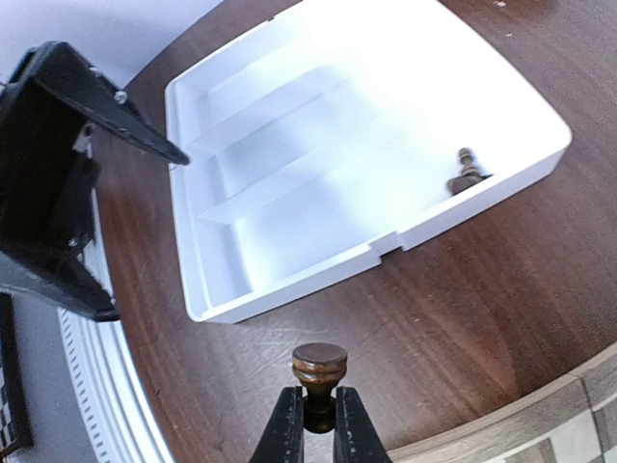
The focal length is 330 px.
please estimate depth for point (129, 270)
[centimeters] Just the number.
31.1
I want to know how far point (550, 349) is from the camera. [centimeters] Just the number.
16.1
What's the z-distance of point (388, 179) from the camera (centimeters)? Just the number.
23.4
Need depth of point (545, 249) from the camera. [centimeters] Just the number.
18.1
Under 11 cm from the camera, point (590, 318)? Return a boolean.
false
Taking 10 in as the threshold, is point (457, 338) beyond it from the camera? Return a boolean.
false
